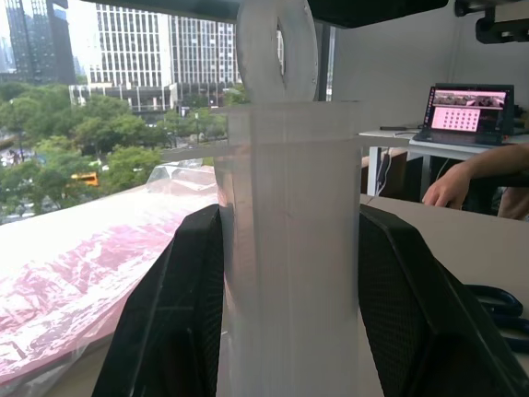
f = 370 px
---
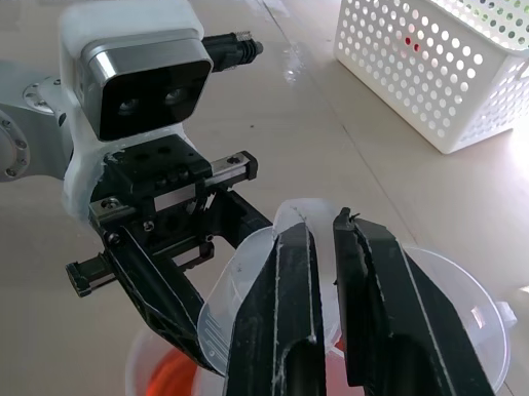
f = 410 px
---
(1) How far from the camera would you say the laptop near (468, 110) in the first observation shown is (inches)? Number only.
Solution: 43.1
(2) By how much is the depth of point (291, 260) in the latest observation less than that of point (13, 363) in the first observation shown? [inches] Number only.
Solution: 6.5
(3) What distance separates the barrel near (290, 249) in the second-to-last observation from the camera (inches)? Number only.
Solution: 3.3
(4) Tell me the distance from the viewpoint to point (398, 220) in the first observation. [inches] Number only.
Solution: 3.1
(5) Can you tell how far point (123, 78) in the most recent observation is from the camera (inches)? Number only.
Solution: 5.1
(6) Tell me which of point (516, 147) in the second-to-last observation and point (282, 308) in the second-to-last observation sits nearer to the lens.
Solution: point (282, 308) in the second-to-last observation
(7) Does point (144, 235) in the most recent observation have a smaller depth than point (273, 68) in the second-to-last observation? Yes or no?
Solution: no
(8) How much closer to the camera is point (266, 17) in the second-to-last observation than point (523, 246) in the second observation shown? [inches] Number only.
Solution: 11.0
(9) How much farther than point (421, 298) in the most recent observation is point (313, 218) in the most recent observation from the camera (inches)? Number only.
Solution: 1.5
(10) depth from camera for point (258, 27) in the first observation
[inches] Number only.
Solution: 3.2
